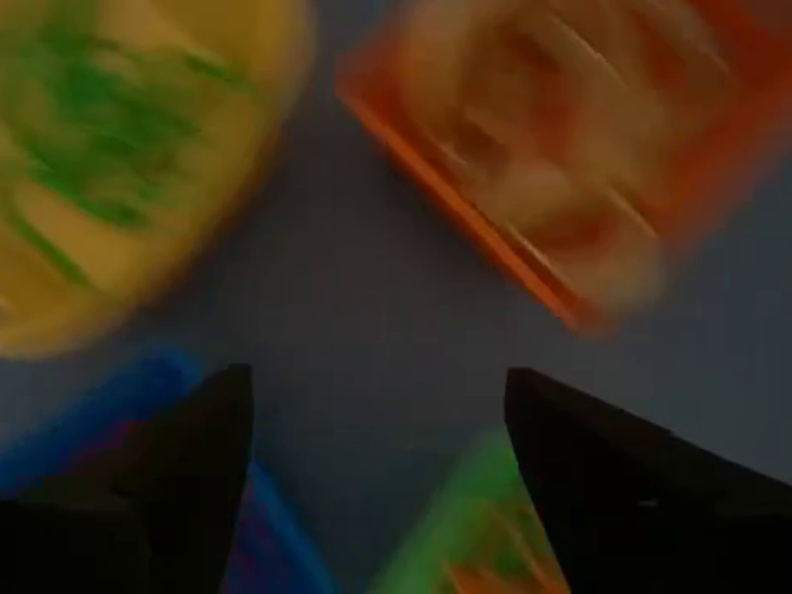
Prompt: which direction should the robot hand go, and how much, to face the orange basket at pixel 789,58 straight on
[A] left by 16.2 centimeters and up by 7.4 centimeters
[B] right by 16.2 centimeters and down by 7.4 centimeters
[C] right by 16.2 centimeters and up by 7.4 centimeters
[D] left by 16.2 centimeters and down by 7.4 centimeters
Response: [C]

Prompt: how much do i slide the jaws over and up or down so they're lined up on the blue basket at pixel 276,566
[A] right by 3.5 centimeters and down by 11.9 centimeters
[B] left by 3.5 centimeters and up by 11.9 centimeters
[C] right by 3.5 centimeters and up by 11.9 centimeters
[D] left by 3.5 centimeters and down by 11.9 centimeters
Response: [D]

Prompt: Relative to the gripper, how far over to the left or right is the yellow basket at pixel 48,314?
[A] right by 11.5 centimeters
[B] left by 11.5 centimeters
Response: [B]

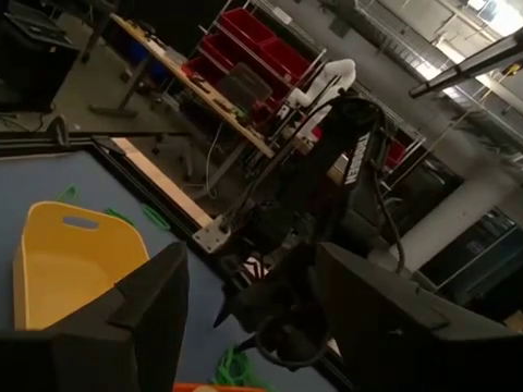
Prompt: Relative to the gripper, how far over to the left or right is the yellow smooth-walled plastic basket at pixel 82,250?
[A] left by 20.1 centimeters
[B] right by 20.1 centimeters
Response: [A]

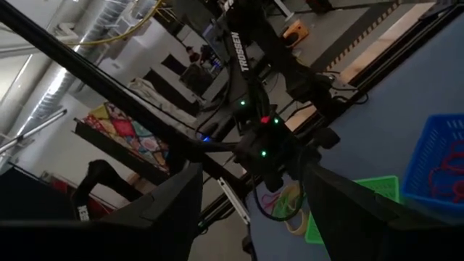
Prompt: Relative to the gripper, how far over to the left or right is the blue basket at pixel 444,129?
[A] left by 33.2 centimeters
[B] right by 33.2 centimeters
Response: [B]

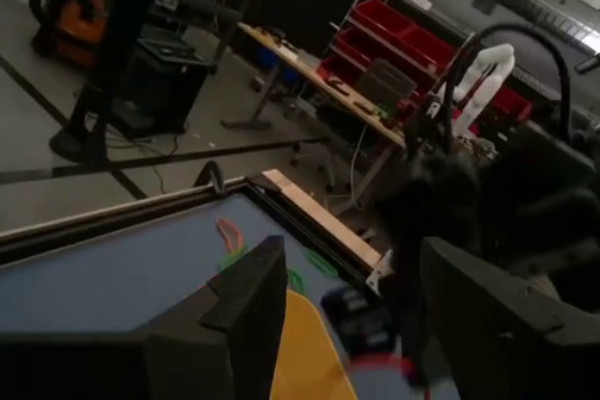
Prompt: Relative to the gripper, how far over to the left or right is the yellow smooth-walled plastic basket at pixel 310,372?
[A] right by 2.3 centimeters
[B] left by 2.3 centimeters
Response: [B]

